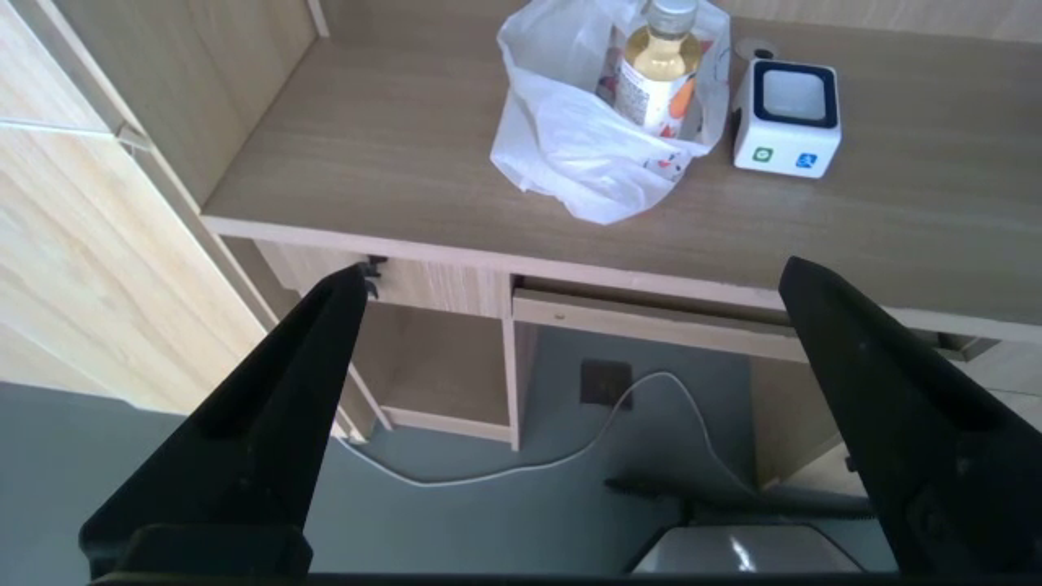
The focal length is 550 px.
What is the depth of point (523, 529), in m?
1.013
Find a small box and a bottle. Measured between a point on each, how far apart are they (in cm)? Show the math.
Small box: pixel (787, 98), depth ~ 54.6 cm
Bottle: pixel (663, 49), depth ~ 45.2 cm
Offset in the image plane ~ 14.9 cm
Depth offset = 54.6 - 45.2 = 9.4 cm
Straight-line distance = sqrt(offset in the image plane**2 + depth offset**2) = sqrt(14.9**2 + 9.4**2) = 17.6 cm
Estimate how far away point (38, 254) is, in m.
0.619
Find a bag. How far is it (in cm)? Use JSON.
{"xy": [573, 153], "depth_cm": 48.7}
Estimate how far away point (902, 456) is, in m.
0.088
